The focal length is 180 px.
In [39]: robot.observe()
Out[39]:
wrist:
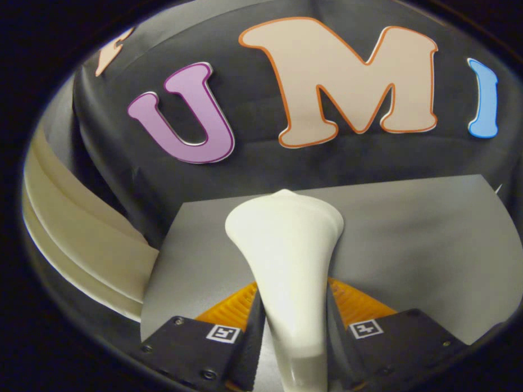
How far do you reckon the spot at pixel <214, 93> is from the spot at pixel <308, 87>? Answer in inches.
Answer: 7.2 in
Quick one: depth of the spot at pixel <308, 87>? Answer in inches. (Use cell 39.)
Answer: 10.3 in
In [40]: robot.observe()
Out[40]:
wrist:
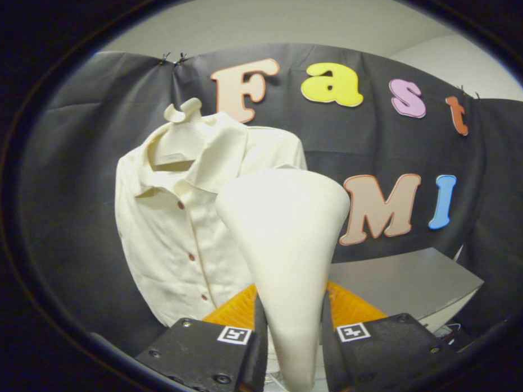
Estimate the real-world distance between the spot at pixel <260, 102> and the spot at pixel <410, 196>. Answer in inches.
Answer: 25.8 in
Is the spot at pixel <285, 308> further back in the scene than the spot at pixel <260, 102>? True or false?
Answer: False
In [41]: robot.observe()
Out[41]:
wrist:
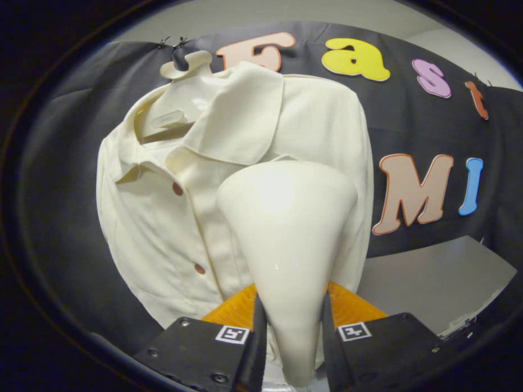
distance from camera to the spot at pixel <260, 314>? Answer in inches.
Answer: 3.3 in
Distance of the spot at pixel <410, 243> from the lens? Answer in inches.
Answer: 19.5 in
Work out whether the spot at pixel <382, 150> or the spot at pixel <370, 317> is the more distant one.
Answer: The spot at pixel <382, 150>
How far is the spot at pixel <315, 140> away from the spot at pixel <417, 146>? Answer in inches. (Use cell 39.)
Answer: 10.5 in
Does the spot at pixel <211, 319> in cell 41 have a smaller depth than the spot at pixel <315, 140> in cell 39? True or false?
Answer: True
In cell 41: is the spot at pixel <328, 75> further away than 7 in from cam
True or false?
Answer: True
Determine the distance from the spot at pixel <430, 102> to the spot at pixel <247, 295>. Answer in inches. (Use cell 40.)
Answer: 36.5 in
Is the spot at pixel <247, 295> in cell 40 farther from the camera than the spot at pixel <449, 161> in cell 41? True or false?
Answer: False
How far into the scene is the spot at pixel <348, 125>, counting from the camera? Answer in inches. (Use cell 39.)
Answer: 12.3 in
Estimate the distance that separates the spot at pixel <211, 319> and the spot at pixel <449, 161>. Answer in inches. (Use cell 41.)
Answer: 31.4 in
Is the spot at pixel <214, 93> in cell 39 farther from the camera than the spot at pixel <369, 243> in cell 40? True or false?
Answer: False
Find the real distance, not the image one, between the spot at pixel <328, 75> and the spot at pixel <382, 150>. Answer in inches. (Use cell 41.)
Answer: 12.5 in
